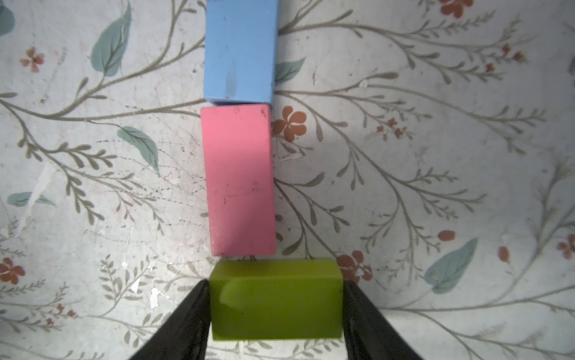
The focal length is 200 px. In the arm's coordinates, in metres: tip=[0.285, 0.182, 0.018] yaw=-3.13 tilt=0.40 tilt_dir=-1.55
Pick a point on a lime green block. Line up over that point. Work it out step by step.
Lime green block: pixel (275, 302)
Going straight down, the gripper lands at: (280, 291)
Gap right in the image ≈ -0.002 m
Gap up in the image ≈ -0.001 m
Image right, in the arm's axes = (cos(yaw), sin(yaw)) = (cos(-3.13), sin(-3.13)) = (-1.000, -0.012)
Image up, in the arm's axes = (-sin(yaw), cos(yaw)) = (0.012, -1.000)
Move = gap right × image right + gap up × image up = -0.002 × (-1.000, -0.012) + (-0.001) × (0.012, -1.000) = (0.002, 0.001) m
Target = tip + move = (0.285, 0.182) + (0.002, 0.001) = (0.287, 0.183) m
Length of the move = √(0.002² + 0.001²) = 0.002 m
Lined up before the move (within 0.02 m)? 0.002 < 0.02, so yes
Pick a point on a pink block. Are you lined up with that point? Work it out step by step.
Pink block: pixel (239, 181)
Going straight down, the gripper lands at: (280, 291)
Gap right in the image ≈ -0.017 m
Gap up in the image ≈ 0.049 m
Image right, in the arm's axes = (cos(yaw), sin(yaw)) = (cos(-3.13), sin(-3.13)) = (-1.000, -0.012)
Image up, in the arm's axes = (-sin(yaw), cos(yaw)) = (0.012, -1.000)
Move = gap right × image right + gap up × image up = -0.017 × (-1.000, -0.012) + 0.049 × (0.012, -1.000) = (0.018, -0.049) m
Target = tip + move = (0.285, 0.182) + (0.018, -0.049) = (0.303, 0.133) m
Length of the move = √(0.018² + (-0.049)²) = 0.052 m
Lined up (within 0.02 m)? 0.052 ≥ 0.02, so no
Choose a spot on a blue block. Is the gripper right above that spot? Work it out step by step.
Blue block: pixel (239, 52)
Going straight down, the gripper lands at: (280, 291)
Gap right in the image ≈ -0.017 m
Gap up in the image ≈ 0.097 m
Image right, in the arm's axes = (cos(yaw), sin(yaw)) = (cos(-3.13), sin(-3.13)) = (-1.000, -0.012)
Image up, in the arm's axes = (-sin(yaw), cos(yaw)) = (0.012, -1.000)
Move = gap right × image right + gap up × image up = -0.017 × (-1.000, -0.012) + 0.097 × (0.012, -1.000) = (0.018, -0.097) m
Target = tip + move = (0.285, 0.182) + (0.018, -0.097) = (0.303, 0.085) m
Length of the move = √(0.018² + (-0.097)²) = 0.099 m
Lined up (within 0.02 m)? 0.099 ≥ 0.02, so no
